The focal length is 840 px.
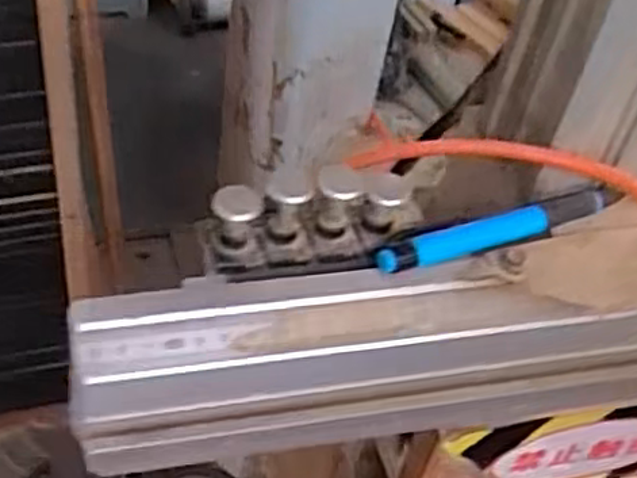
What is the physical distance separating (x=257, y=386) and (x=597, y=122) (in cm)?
18.1

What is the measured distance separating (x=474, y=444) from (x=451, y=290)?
10.6 centimetres

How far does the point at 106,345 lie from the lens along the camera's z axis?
31.7cm

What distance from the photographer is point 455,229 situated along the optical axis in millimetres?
360

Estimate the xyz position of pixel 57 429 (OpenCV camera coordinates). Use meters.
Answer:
(-0.304, 0.222, 0.951)

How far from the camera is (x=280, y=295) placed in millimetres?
337

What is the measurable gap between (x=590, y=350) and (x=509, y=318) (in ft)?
0.185

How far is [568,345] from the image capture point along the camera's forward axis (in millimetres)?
380

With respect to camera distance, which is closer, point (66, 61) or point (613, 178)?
point (613, 178)

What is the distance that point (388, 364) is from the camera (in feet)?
1.158

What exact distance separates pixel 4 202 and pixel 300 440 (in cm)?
46.4

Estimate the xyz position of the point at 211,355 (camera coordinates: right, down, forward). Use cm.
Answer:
(-4.2, 4.5, 32.5)

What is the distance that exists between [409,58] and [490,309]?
2.548 ft

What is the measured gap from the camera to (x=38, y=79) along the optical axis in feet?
2.181

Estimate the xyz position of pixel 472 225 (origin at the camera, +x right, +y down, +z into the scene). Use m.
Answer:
(0.064, -0.006, 0.364)

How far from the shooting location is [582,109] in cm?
36.2

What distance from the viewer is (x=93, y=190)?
33.42 inches

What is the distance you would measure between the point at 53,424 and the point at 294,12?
544mm

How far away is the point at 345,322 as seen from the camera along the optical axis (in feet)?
1.121
